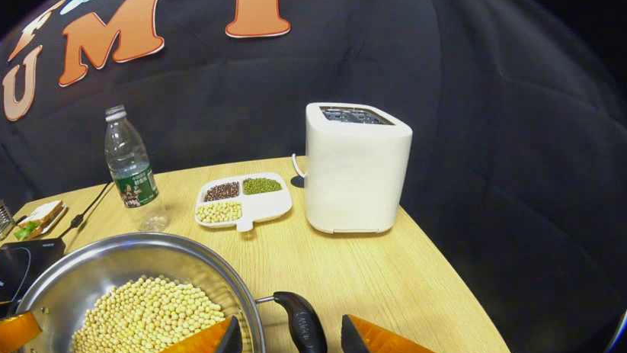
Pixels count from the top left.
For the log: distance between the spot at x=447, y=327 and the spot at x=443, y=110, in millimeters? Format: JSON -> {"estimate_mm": 656}
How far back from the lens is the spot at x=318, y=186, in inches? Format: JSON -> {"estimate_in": 11.6}
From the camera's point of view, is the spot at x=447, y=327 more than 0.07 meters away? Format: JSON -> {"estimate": true}
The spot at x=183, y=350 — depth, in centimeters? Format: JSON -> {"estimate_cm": 7.9}
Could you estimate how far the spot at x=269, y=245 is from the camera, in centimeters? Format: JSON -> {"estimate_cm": 30.3}
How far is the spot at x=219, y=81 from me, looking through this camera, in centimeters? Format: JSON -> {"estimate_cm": 56.8}
